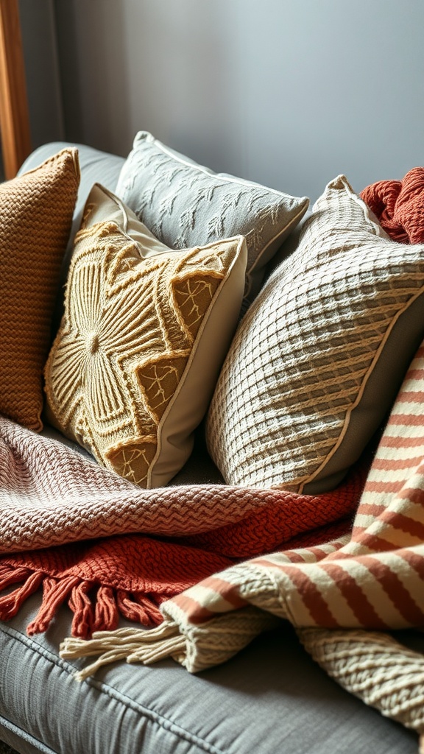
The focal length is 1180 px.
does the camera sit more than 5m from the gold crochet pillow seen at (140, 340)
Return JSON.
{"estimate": false}

